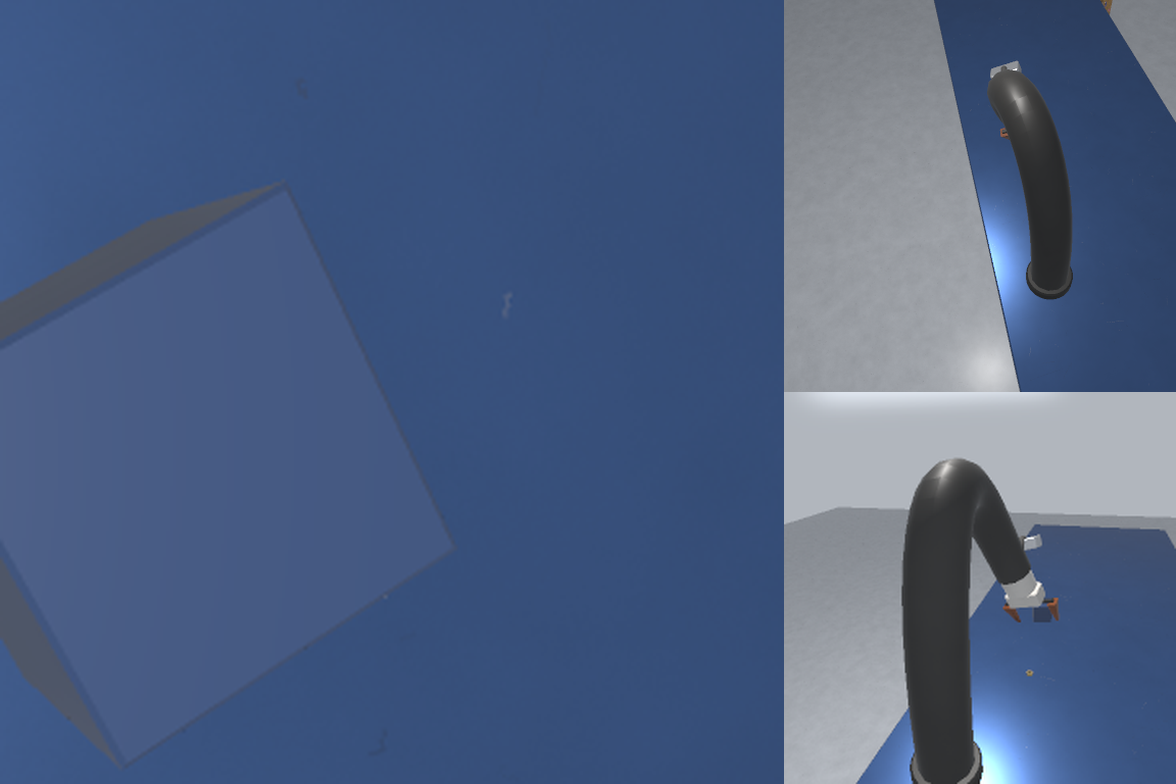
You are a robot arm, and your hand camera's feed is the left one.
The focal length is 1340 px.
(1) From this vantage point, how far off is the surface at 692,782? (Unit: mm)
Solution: The camera is 196 millimetres from the surface at 692,782.
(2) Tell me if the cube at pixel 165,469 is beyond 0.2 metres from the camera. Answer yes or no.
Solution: No
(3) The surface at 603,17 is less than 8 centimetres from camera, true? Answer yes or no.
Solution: No
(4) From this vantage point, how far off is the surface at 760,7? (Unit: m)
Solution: 0.196 metres from the camera.
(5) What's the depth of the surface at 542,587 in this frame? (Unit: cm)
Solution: 18.3 centimetres, roughly.
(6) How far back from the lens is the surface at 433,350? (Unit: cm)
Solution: I'd say 17.3 centimetres.
